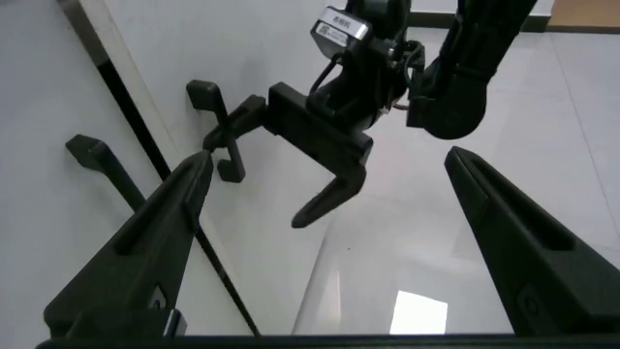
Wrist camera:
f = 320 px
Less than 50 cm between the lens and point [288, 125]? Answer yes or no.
yes
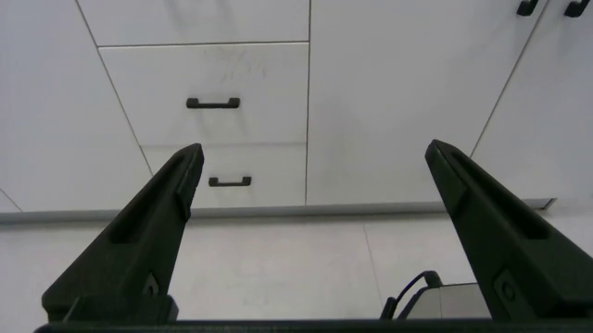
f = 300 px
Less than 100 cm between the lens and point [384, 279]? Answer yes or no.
yes
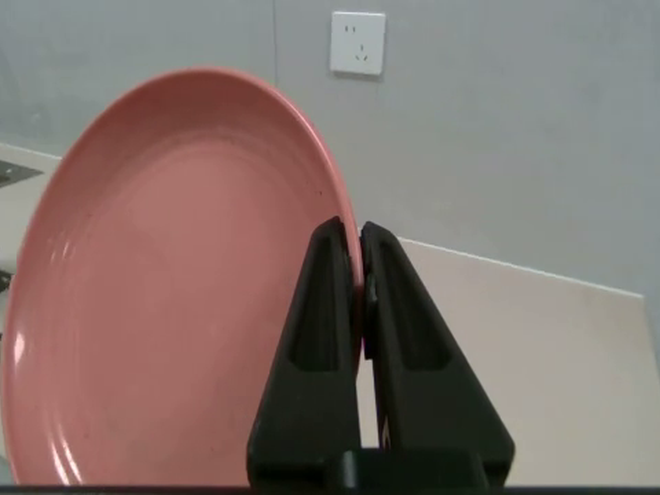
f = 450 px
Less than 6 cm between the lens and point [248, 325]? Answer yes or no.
no
